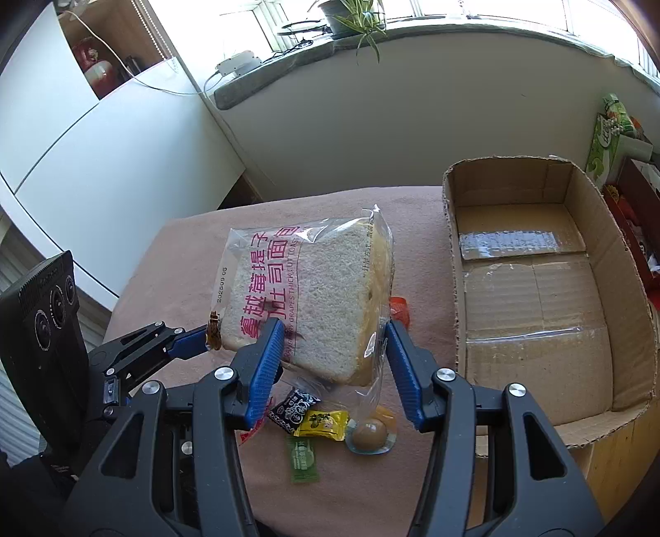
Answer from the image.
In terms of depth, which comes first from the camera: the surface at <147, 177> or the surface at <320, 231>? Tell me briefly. Should be the surface at <320, 231>.
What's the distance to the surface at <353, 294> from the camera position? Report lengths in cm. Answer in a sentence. I'd estimate 10.7 centimetres.
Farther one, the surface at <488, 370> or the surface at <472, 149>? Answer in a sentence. The more distant is the surface at <472, 149>.
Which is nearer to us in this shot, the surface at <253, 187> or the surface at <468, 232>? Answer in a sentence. The surface at <468, 232> sits closer.
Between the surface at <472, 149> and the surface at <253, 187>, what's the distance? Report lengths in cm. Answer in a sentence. It comes to 78.2 centimetres.
